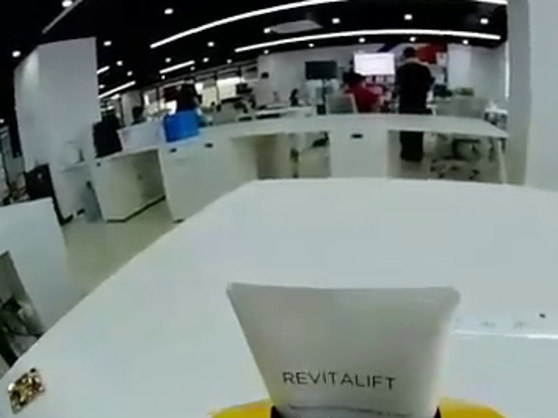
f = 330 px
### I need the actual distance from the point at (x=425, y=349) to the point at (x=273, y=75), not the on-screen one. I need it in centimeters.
633.9 centimeters.

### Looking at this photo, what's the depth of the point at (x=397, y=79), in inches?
156.4 inches.

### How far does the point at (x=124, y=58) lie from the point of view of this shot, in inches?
210.5 inches.

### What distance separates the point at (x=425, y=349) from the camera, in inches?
2.6 inches.

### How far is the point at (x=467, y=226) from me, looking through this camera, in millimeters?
531 millimeters.

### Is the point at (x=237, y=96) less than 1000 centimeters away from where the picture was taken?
Yes.

